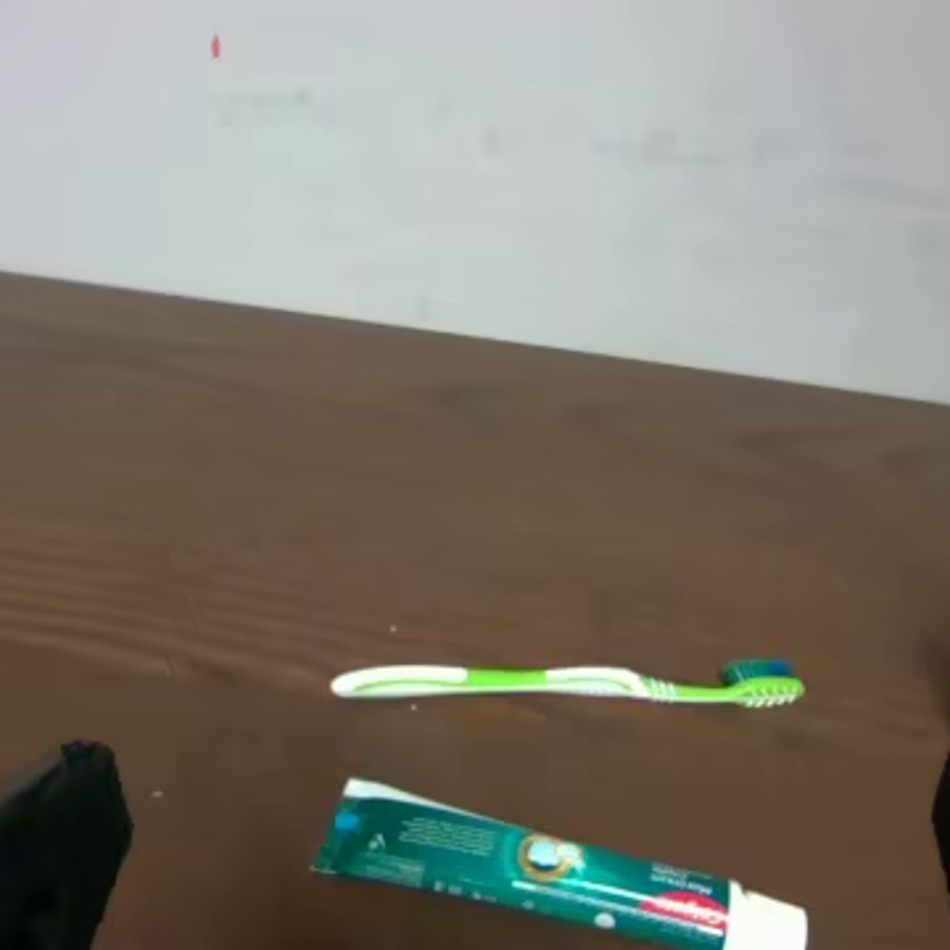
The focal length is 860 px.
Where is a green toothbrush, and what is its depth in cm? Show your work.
Location: (758, 684)
Edges: (333, 683), (800, 683)
Size in pixels = 800 - 333 = 467 px
Physical size ~ 18.8 cm
Depth = focal length * physical size / size in pixels = 860 * 18.8 / 467 = 34.6 cm
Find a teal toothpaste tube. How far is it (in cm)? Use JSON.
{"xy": [412, 843], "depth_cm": 25.9}
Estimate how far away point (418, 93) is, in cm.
52.5
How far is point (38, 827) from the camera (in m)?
0.08
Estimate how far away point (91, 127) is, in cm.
54.3
